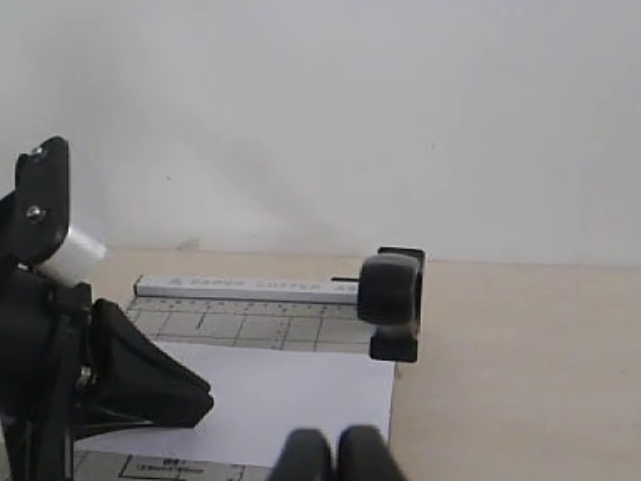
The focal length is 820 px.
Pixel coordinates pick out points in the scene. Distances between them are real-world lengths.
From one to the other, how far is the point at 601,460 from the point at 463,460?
7.7 cm

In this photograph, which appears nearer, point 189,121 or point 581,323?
point 581,323

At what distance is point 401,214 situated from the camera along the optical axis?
683mm

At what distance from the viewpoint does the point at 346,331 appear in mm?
518

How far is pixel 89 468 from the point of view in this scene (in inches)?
16.01

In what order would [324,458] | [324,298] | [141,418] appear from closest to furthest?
[324,458] < [141,418] < [324,298]

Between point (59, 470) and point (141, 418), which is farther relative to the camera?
point (141, 418)

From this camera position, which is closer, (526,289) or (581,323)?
(581,323)

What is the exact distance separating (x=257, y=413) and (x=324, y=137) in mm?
285

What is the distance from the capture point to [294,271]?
2.252ft

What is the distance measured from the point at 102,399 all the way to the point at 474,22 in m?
0.39

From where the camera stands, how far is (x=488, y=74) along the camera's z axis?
62.3 cm

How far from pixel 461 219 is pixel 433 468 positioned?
270mm

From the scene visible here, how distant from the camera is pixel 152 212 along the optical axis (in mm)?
717

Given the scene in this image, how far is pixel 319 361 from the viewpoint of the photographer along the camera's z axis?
487 mm

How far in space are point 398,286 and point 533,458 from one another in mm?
254

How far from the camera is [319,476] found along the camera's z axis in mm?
99

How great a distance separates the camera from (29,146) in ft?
2.32

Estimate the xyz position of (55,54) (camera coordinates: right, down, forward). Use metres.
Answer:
(-0.210, -0.148, 0.668)

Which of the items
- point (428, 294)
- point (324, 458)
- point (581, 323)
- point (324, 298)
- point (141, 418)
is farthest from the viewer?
point (428, 294)

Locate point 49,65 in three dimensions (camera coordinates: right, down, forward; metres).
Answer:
(-0.217, -0.140, 0.673)

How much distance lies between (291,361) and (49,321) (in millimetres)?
174

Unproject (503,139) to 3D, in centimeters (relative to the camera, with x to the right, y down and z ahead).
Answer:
(14.3, -7.9, 64.2)
